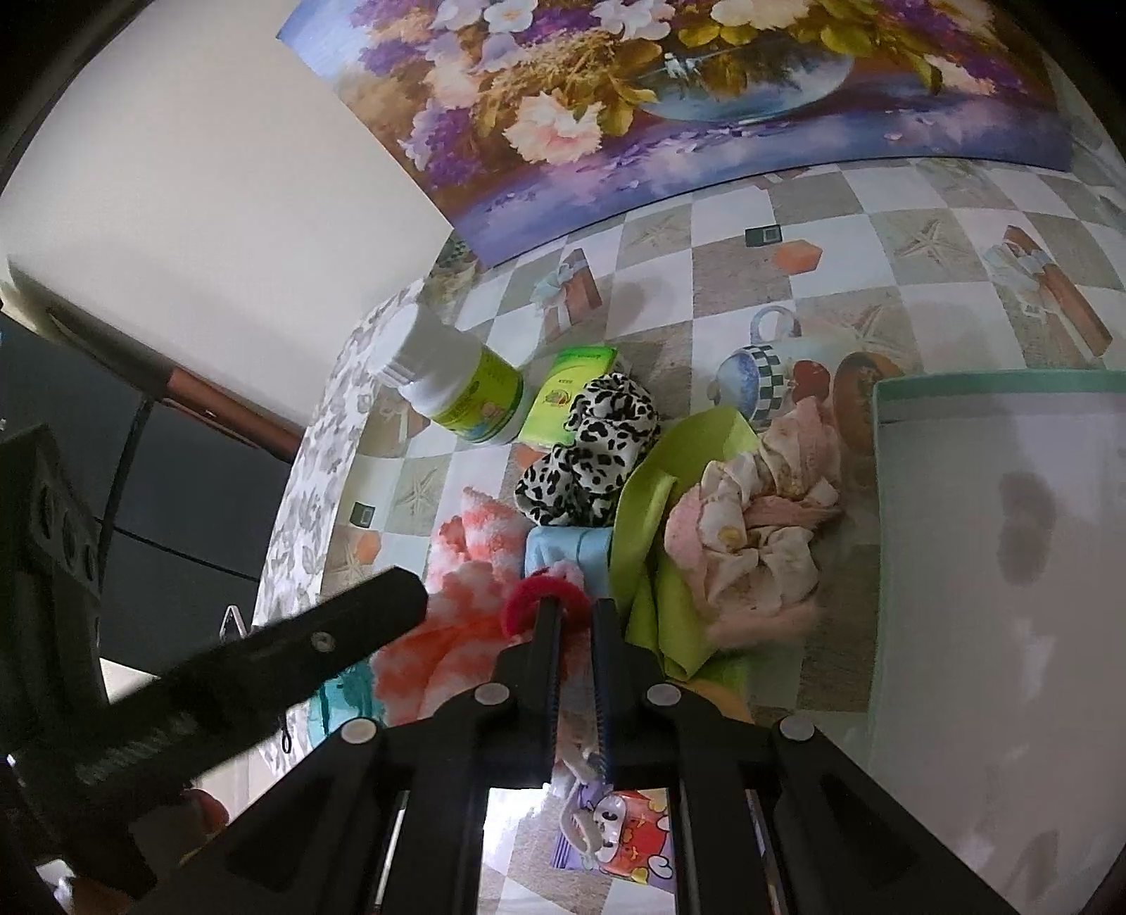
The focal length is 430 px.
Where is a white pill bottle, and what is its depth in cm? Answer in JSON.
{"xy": [440, 367], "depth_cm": 22.6}
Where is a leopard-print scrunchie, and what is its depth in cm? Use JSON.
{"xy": [572, 484], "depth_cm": 18.4}
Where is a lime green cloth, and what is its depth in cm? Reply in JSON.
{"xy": [647, 583], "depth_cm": 16.5}
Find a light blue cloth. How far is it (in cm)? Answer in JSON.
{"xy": [549, 545], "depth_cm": 17.2}
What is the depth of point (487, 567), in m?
0.167
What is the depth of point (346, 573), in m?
0.335
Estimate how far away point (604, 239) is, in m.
0.311
